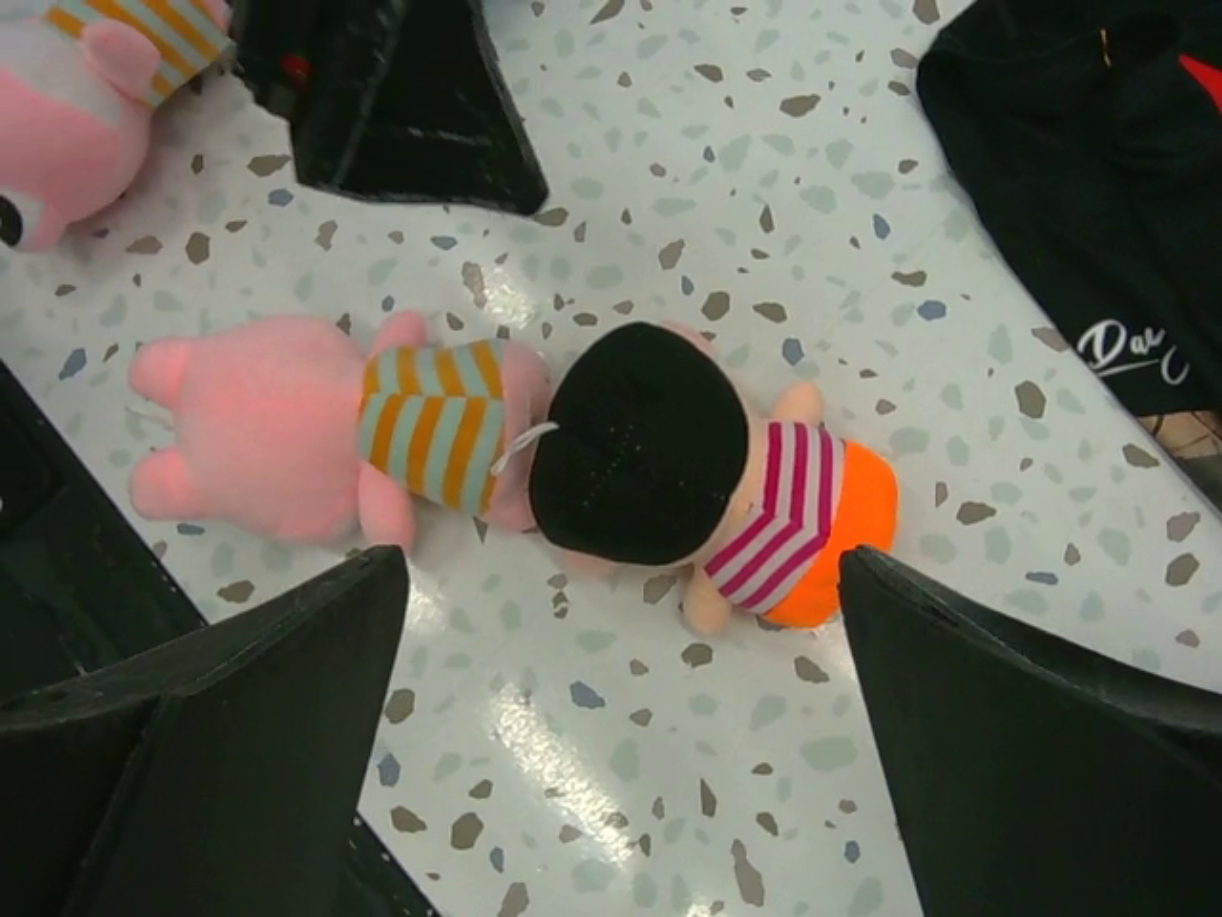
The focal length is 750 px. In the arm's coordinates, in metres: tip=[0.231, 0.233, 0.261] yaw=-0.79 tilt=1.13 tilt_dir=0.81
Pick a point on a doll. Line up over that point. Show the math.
Doll: at (659, 469)
Going straight down, the gripper lands at: (651, 626)
Offset right in the picture ≈ 0.006 m
Offset up in the picture ≈ 0.060 m
Picture right, in the arm's axes = (cos(yaw), sin(yaw)) = (cos(-0.79), sin(-0.79)) = (0.704, -0.710)
Picture up, in the arm's axes = (-sin(yaw), cos(yaw)) = (0.710, 0.704)
Move = offset right × picture right + offset up × picture up = 0.006 × (0.704, -0.710) + 0.060 × (0.710, 0.704) = (0.047, 0.038) m
Goal = tip + move = (0.231, 0.233) + (0.047, 0.038) = (0.278, 0.271) m
Length of the move = √(0.047² + 0.038²) = 0.060 m
Already lined up (within 0.02 m)? 0.060 ≥ 0.02, so no
